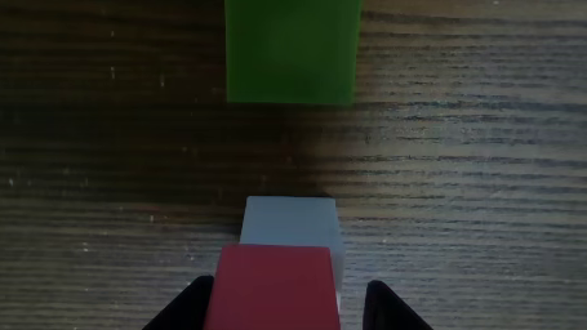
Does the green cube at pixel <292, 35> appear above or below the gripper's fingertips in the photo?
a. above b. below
a
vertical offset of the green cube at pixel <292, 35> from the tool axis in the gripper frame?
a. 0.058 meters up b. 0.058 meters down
a
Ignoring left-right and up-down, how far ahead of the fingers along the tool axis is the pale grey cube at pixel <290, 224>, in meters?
0.020 meters.
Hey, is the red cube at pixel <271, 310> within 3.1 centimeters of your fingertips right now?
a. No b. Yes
b
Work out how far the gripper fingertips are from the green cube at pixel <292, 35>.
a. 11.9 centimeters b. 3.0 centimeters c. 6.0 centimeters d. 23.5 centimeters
c
